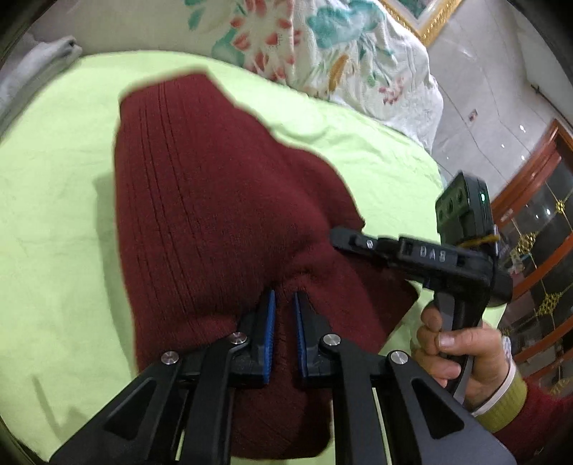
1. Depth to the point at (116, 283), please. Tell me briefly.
Close to 11.5 centimeters.
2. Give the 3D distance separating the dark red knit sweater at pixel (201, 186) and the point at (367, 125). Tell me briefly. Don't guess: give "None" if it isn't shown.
They're about 60.6 centimeters apart.
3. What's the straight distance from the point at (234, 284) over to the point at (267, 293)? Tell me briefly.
Just about 1.8 centimeters.
